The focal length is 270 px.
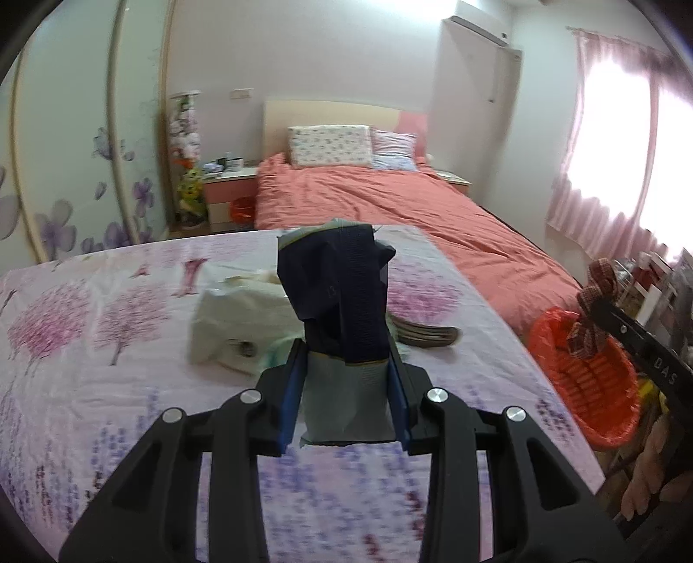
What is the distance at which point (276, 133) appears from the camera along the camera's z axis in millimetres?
1838

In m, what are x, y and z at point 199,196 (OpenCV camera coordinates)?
(-1.192, -0.704, 1.864)

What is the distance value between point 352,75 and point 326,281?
2.416m

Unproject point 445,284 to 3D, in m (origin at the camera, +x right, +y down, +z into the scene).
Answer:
(0.152, 0.003, 0.386)

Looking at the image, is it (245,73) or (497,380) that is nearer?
(497,380)

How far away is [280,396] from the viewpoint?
2.97 inches

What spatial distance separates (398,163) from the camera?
204.6 centimetres

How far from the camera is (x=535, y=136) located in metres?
1.963

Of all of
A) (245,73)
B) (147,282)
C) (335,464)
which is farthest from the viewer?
(245,73)

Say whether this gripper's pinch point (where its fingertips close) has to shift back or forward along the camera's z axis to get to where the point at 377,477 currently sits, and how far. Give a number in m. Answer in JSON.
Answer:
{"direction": "forward", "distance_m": 0.037}

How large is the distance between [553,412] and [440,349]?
165 millimetres

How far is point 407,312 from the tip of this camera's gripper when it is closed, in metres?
0.214

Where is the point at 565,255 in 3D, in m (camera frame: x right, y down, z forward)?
(2.152, -0.266, 1.936)

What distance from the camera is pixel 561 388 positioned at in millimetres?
235

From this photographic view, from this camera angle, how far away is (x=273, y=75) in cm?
159.4

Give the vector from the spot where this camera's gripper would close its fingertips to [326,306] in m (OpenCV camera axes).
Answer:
(-0.007, -0.025, -0.027)

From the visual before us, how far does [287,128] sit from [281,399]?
2.220 meters

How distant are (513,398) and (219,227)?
83.14 inches

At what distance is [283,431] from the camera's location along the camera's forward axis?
0.214ft

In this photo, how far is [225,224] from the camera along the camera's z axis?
188.8 cm

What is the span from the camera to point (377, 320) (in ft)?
0.329

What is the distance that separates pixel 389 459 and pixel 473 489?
0.568ft

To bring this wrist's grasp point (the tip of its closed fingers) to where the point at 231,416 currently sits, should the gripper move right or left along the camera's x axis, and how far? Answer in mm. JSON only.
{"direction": "left", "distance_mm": 32}

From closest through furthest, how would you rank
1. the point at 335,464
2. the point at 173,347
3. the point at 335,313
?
the point at 335,313
the point at 335,464
the point at 173,347

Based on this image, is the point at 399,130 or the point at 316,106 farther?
the point at 399,130

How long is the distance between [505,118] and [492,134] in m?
0.289
